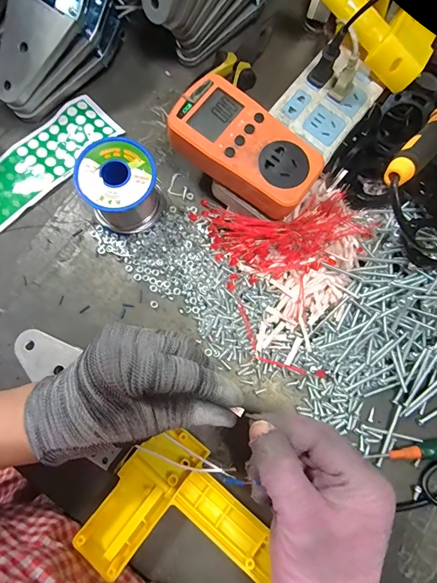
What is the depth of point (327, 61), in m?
0.316
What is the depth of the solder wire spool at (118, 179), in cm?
31.7
